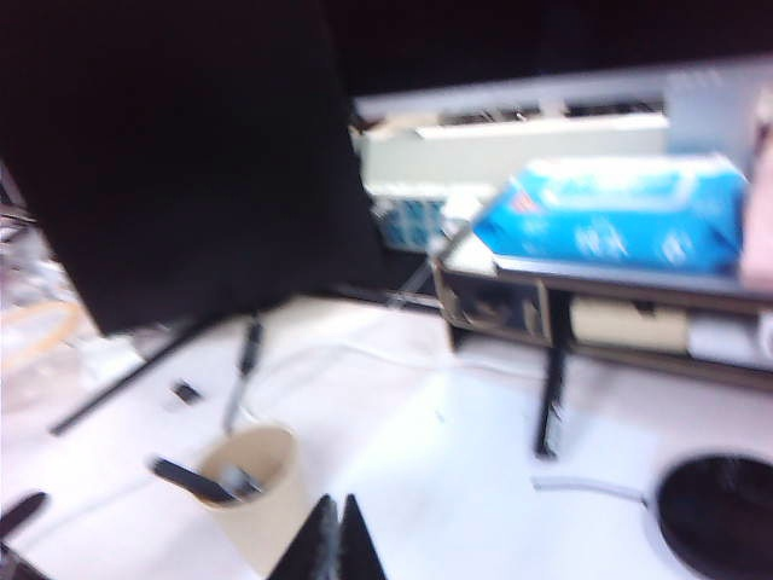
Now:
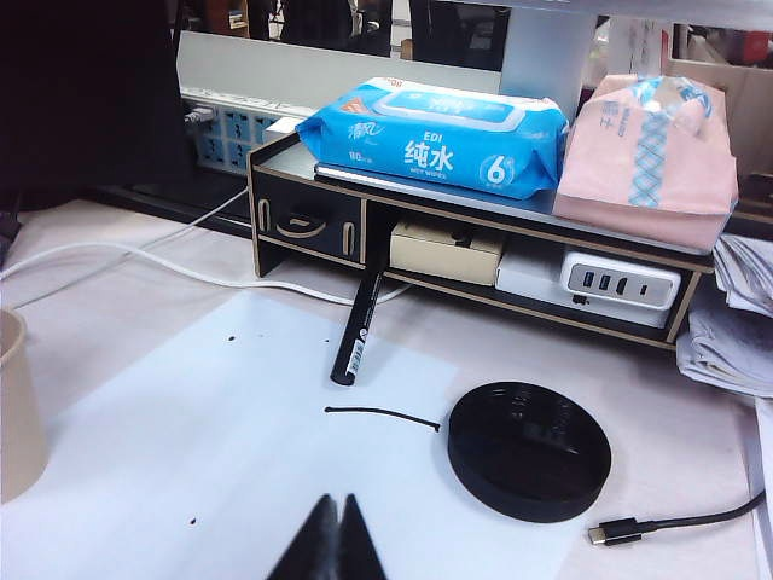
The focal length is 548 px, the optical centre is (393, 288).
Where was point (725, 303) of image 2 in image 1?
out of view
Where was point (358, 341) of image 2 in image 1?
[555, 419]
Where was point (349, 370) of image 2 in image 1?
[551, 448]
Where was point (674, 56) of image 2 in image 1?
out of view
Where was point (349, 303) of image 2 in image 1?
[539, 377]
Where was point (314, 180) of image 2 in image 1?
[495, 276]
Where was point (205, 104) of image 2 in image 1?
[385, 197]
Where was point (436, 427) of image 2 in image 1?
[645, 504]
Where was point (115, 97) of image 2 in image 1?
[322, 220]
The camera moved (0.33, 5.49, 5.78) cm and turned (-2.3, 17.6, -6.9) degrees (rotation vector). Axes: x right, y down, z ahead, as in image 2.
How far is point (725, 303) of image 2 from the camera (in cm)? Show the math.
Match in image 1: out of view, so can't triangulate
Depth ≈ 39.3 cm
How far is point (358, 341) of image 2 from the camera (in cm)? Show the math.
Match in image 1: (555, 419)
Lens distortion: small
Without the rotation = (555, 419) rotated by (2.3, -17.6, 6.9) degrees = (367, 399)
Disparity in y = 399 − 341 = 58 px
Pixels from centre = 399 − 288 = 111 px
Depth = (focal length × move down − pixels from centre × move ahead) ÷ disparity = (548 × 5.49 − 111 × 5.78) ÷ 58 = (3008.52 − 641.58) ÷ 58 = 2366.94 ÷ 58 = 40.8 cm
